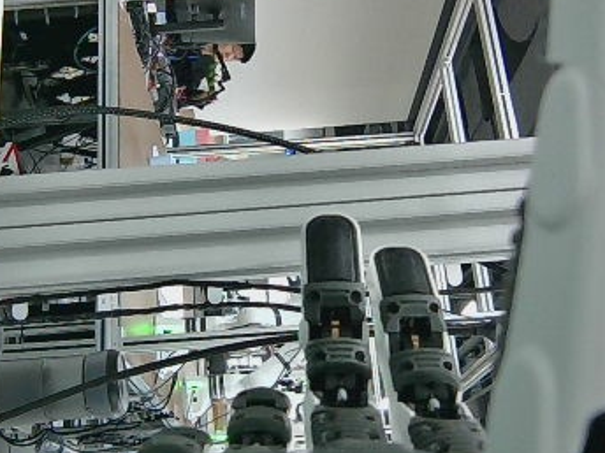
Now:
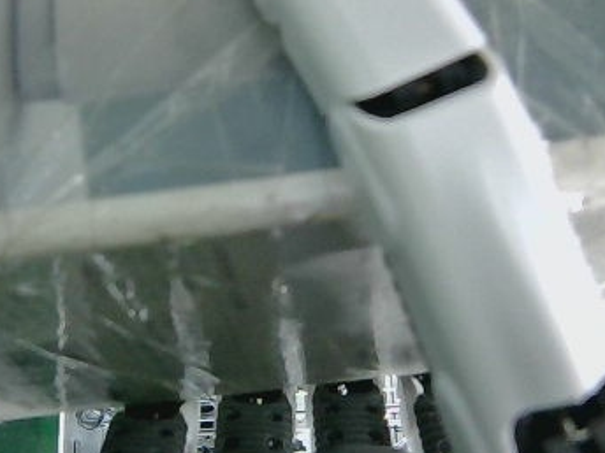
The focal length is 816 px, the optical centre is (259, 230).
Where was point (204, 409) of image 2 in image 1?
out of view
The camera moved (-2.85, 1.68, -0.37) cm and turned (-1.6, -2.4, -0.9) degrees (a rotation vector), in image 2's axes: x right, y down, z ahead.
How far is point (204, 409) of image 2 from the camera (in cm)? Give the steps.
In image 1: out of view, so can't triangulate
Depth ≈ 17.3 cm
